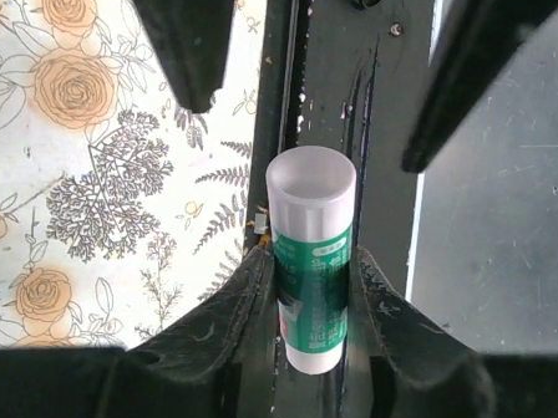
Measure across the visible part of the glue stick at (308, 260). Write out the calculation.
Physical size: about 1.8 cm
Endpoints: (275, 260), (349, 260)
Apparent size = 349 - 275 = 74 px
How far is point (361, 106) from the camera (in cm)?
38.9
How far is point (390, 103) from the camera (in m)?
0.404
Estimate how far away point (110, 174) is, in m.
0.287
